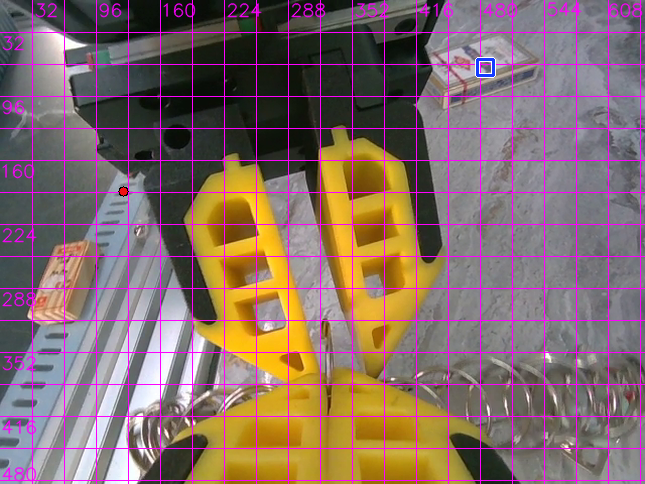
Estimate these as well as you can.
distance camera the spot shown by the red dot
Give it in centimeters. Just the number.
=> 34.5
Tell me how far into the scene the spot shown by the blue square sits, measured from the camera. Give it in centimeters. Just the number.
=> 33.3
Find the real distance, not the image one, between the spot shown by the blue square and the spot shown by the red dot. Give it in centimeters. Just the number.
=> 33.1
